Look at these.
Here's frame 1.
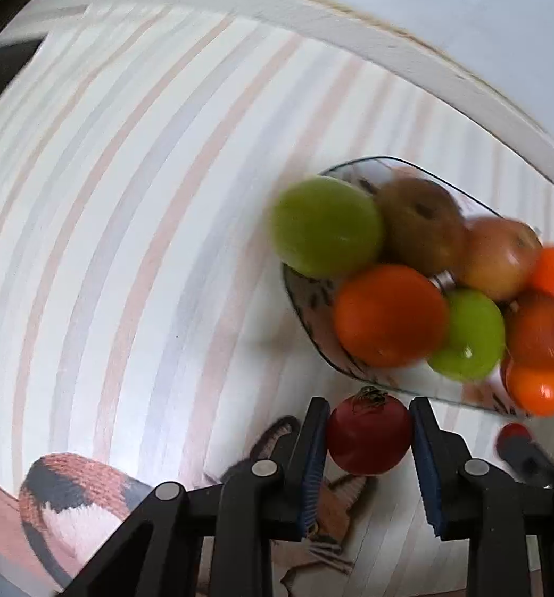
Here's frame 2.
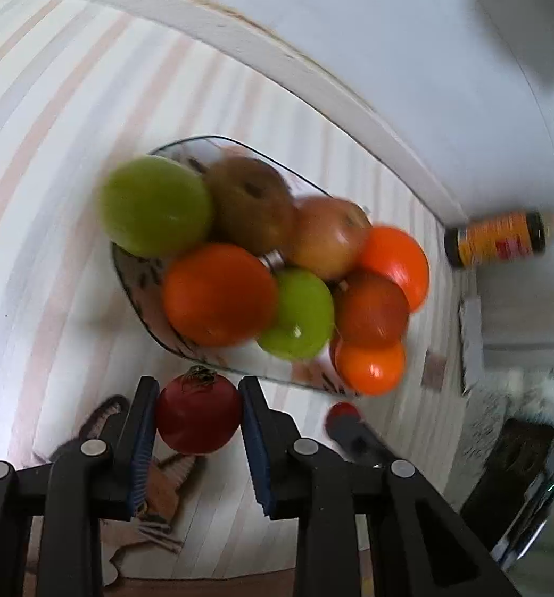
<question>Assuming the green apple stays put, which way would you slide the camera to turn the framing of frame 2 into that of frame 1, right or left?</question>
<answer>Left</answer>
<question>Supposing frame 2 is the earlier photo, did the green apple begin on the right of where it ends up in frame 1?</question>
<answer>No</answer>
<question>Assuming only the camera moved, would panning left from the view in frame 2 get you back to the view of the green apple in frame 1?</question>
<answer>Yes</answer>
